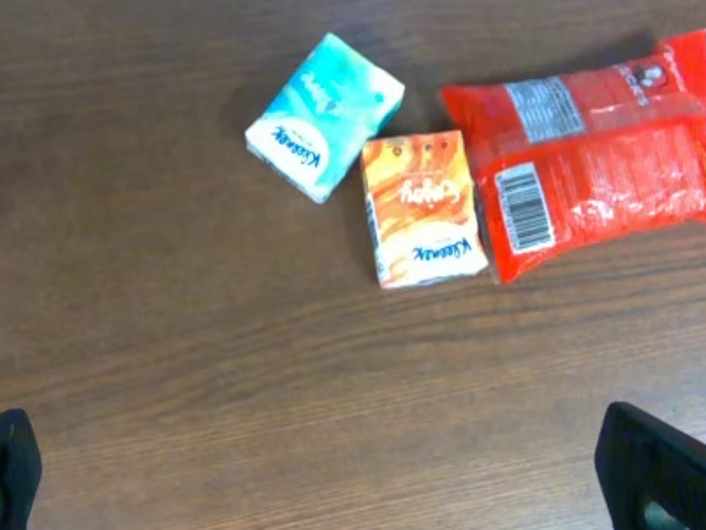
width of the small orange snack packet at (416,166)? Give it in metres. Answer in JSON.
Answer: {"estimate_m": 0.054}
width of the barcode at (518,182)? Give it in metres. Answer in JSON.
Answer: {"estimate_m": 0.022}
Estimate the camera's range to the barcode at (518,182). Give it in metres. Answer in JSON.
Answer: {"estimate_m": 0.292}
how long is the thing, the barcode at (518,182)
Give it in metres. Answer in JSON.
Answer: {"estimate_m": 0.043}
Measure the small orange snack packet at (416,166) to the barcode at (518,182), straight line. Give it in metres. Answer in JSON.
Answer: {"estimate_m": 0.053}
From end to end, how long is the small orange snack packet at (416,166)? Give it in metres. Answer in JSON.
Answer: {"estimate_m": 0.076}
